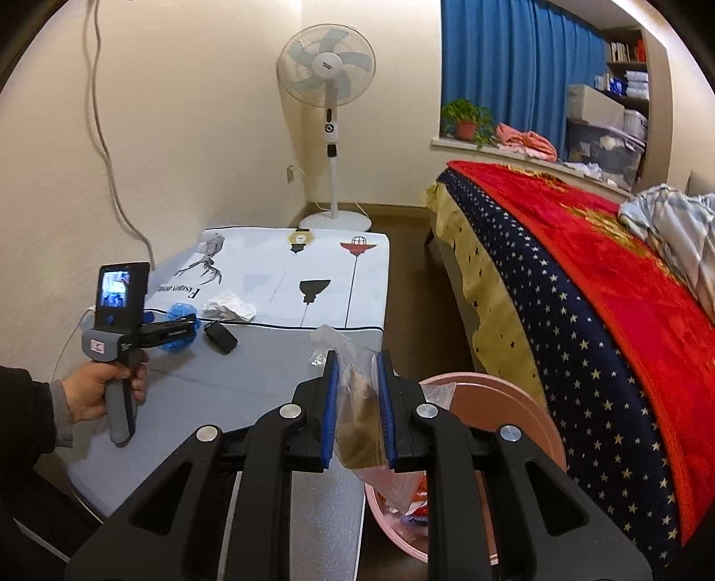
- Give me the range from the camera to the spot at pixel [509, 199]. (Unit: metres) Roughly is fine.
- 0.54 meters
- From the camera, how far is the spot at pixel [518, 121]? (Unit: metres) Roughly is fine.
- 1.63 meters
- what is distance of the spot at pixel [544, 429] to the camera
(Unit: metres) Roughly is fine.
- 0.26 meters
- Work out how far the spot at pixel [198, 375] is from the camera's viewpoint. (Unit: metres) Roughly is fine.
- 0.32 meters
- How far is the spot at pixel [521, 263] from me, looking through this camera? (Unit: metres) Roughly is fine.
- 0.40 meters
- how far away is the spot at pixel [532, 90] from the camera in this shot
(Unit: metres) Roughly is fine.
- 1.43 meters
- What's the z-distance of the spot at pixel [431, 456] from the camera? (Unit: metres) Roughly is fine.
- 0.06 meters
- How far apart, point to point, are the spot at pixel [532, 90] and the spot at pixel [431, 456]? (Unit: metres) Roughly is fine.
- 2.59 meters
